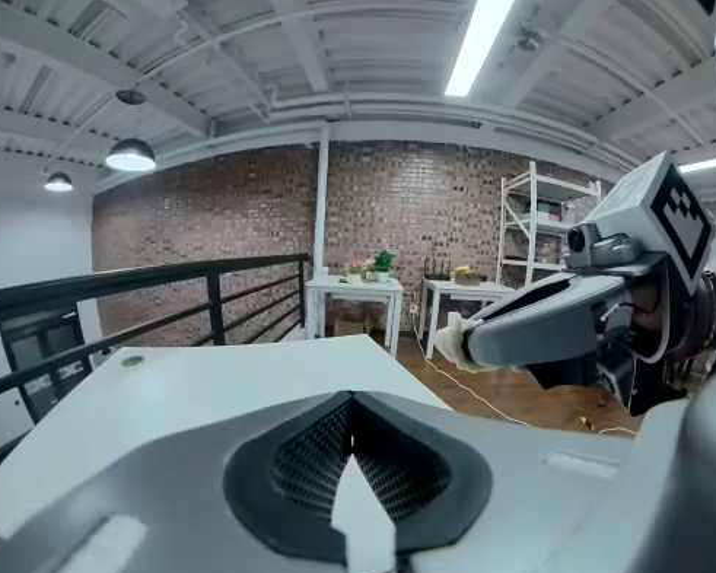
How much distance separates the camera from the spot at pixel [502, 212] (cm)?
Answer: Approximately 228.1cm.
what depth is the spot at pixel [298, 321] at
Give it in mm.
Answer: Approximately 2507mm.
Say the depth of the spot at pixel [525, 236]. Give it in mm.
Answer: Approximately 2326mm.
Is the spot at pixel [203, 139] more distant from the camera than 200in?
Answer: No.
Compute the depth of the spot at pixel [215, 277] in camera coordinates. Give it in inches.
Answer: Approximately 42.7in.
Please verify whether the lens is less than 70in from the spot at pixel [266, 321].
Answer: No.
